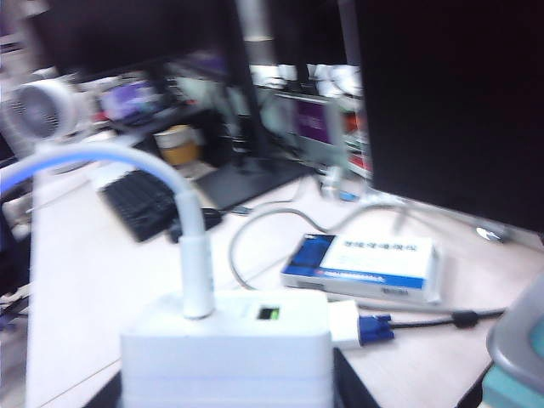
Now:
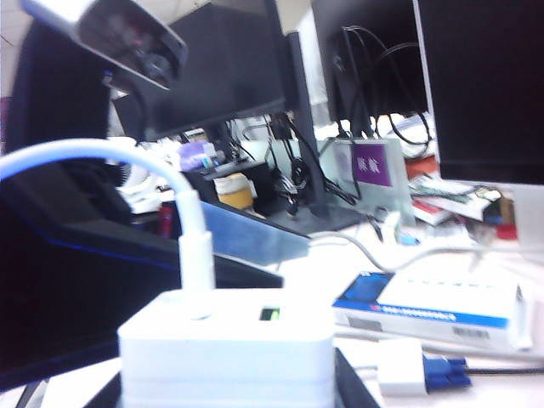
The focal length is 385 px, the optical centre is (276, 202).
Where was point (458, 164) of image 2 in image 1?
[383, 177]
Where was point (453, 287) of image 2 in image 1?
[382, 250]
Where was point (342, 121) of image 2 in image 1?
[282, 66]
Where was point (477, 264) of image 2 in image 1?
[402, 220]
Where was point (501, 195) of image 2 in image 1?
hidden
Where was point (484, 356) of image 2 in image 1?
[404, 310]
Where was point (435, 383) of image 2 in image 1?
[367, 338]
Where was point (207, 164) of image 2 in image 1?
[144, 110]
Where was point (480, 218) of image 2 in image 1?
hidden
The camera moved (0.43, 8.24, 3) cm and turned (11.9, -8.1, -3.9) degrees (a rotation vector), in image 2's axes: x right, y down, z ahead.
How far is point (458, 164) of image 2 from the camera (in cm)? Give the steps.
In image 1: (383, 177)
Lens distortion: small
Corrected for the turn = (383, 177) rotated by (-11.9, 8.1, 3.9) degrees = (445, 268)
Parallax in y = 268 − 164 = 104 px
Pixels from centre = 268 − 202 = 66 px
Depth = (focal length × move down − pixels from centre × move ahead) / parallax = (385 × 8.24 − 66 × 3) / 104 = (3172.4 − 198) / 104 = 2974.4 / 104 = 28.6 cm
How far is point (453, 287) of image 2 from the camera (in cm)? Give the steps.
In image 1: (382, 250)
Lens distortion: small
Corrected for the turn = (382, 250) rotated by (-11.9, 8.1, 3.9) degrees = (444, 350)
Parallax in y = 350 − 287 = 63 px
Pixels from centre = 350 − 202 = 148 px
Depth = (focal length × move down − pixels from centre × move ahead) / parallax = (385 × 8.24 − 148 × 3) / 63 = (3172.4 − 444) / 63 = 2728.4 / 63 = 43.3 cm
